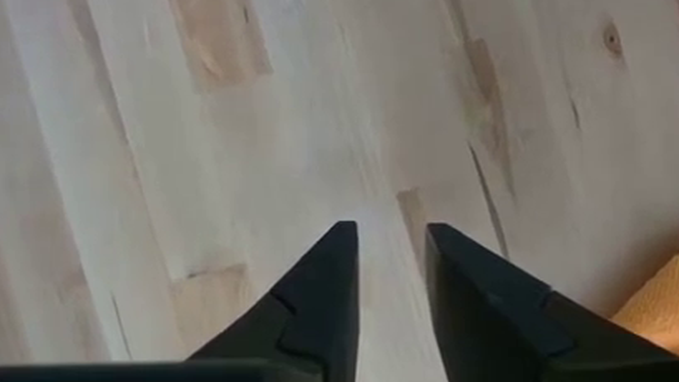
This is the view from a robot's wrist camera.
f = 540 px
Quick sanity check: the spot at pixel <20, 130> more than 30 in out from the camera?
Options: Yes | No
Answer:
No
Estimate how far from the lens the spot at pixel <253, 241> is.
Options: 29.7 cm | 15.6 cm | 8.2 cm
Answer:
29.7 cm
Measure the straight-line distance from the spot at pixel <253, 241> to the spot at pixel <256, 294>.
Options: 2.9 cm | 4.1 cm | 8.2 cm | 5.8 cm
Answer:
2.9 cm
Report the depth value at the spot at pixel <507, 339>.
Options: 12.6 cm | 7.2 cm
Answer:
7.2 cm
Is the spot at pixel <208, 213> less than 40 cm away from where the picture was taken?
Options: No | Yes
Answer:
Yes
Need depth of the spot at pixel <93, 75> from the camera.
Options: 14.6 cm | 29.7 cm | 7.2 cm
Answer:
29.7 cm
